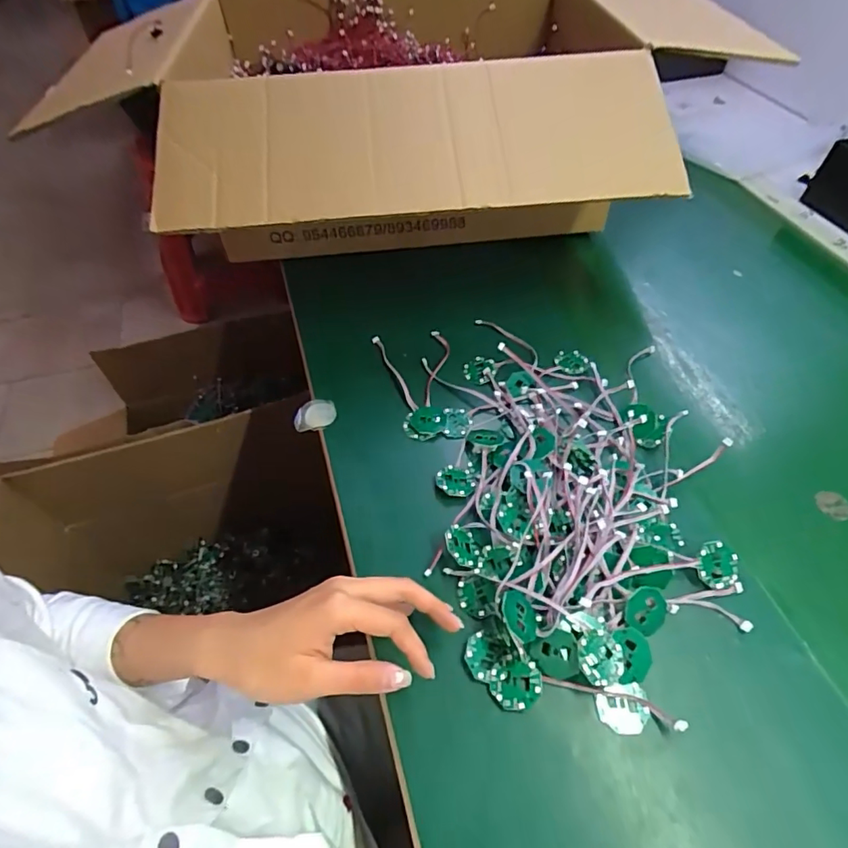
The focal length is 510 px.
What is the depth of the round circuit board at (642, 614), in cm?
37.2
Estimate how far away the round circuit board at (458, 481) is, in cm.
45.0
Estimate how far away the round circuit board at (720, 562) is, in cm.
39.0
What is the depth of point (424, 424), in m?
0.488
